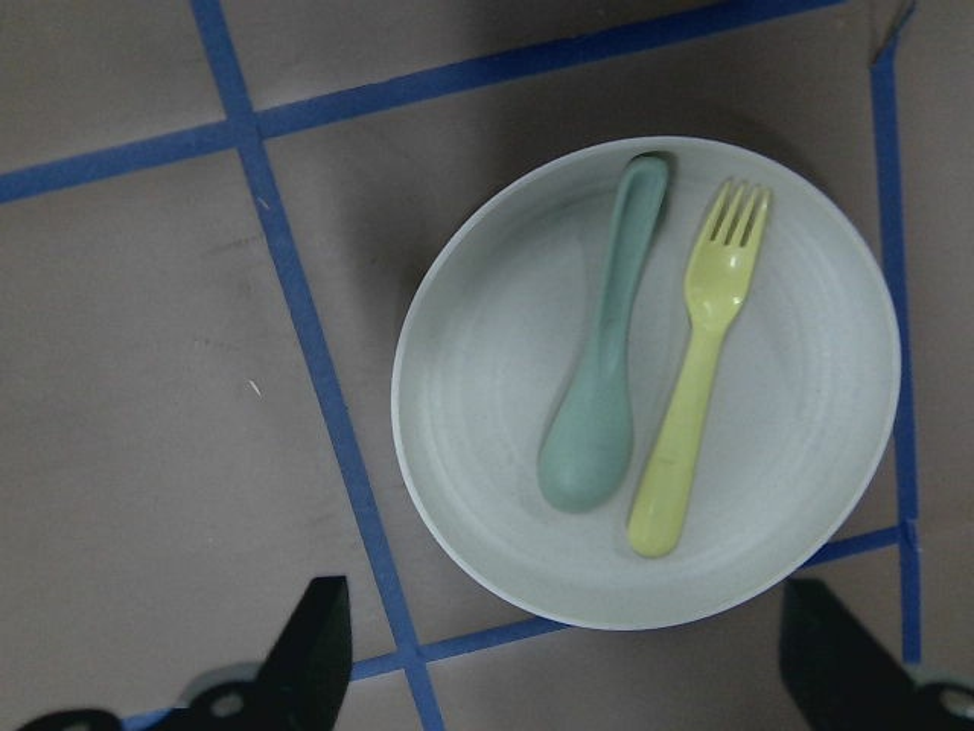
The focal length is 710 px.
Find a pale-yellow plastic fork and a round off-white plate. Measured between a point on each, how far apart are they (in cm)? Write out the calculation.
Pale-yellow plastic fork: at (691, 396), depth ≈ 29.0 cm
Round off-white plate: at (489, 381), depth ≈ 29.6 cm
Difference in the image plane ≈ 8.3 cm
Depth difference = 29.6 - 29.0 = 0.6 cm
Distance = √(difference in the image plane² + depth difference²) = √(8.3² + 0.6²) = 8.3 cm
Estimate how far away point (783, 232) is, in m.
0.28
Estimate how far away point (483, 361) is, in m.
0.29
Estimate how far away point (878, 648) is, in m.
0.11
